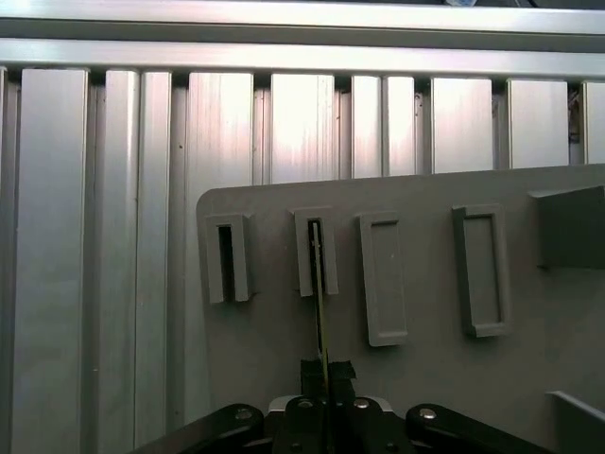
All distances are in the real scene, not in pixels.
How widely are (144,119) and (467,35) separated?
0.549 ft

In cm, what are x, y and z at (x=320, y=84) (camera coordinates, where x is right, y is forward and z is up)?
(1.0, 18.5, 7.3)

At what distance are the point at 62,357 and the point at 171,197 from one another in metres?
0.09

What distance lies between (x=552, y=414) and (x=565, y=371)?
0.84 inches

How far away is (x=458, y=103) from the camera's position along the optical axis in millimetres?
186

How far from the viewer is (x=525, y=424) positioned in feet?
0.57

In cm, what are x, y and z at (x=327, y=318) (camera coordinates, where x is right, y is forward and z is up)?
(1.2, 17.2, -3.9)

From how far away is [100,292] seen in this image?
178 millimetres

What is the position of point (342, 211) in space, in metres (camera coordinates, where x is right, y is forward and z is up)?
(0.019, 0.173, 0.010)

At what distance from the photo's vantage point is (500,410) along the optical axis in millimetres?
174

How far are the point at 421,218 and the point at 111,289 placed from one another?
0.15 m

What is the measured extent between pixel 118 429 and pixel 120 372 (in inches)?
1.06

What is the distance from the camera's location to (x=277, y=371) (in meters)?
0.17

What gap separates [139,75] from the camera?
18.4 cm

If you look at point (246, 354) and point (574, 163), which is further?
point (574, 163)

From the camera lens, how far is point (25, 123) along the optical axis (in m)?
0.18

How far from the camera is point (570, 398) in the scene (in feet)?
0.55

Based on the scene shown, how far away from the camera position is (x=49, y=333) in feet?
0.57

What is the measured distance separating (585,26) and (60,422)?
323 mm
